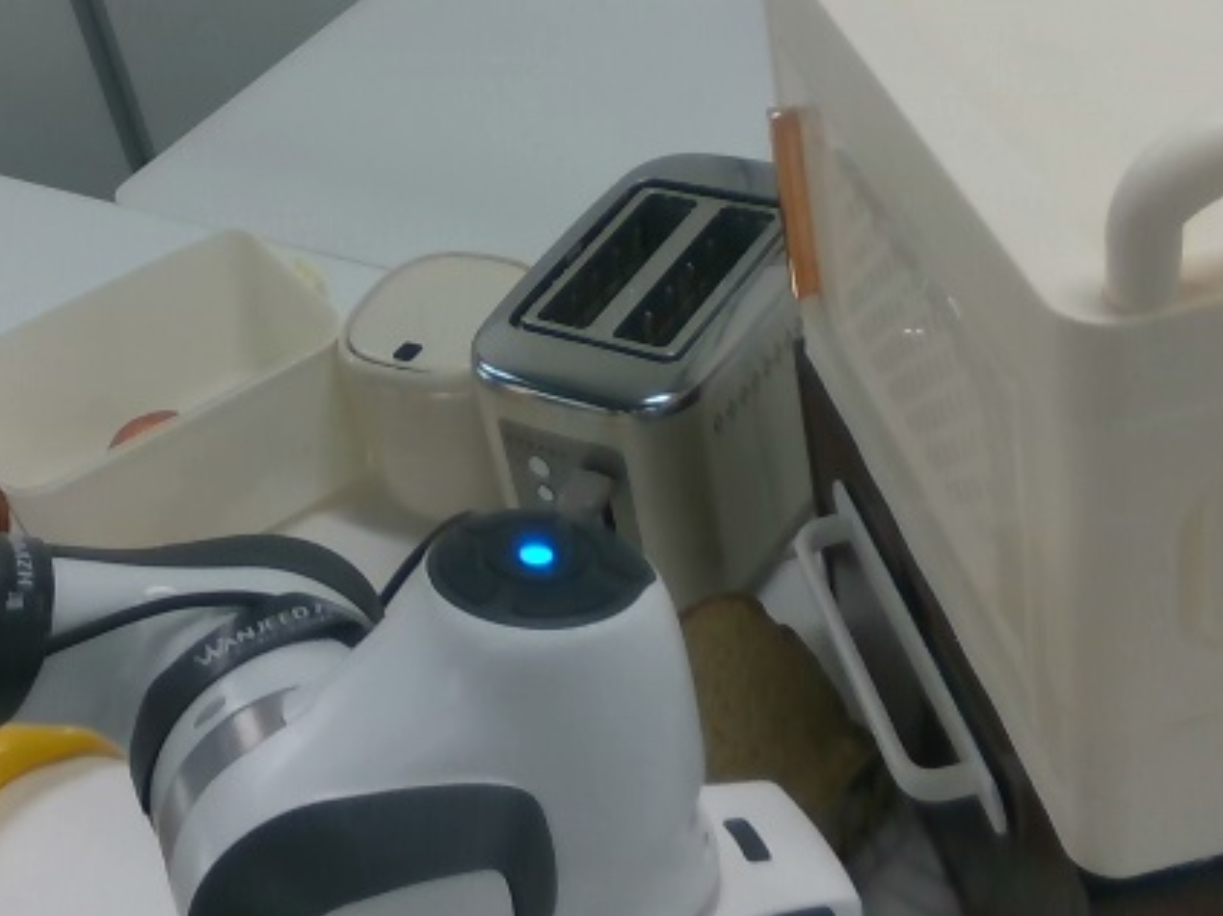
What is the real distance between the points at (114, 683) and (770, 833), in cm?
23.8
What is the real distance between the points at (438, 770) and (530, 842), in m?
0.037
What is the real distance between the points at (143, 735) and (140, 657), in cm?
2.7
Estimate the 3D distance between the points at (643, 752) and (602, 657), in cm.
3.8
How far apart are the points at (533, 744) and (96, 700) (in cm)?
16.7
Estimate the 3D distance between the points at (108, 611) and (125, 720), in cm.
4.1
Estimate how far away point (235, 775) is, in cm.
53.1
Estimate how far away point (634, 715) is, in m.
0.532
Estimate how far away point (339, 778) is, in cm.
51.8
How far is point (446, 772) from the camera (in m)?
0.523
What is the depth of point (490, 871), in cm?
51.8
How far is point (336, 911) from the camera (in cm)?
50.6
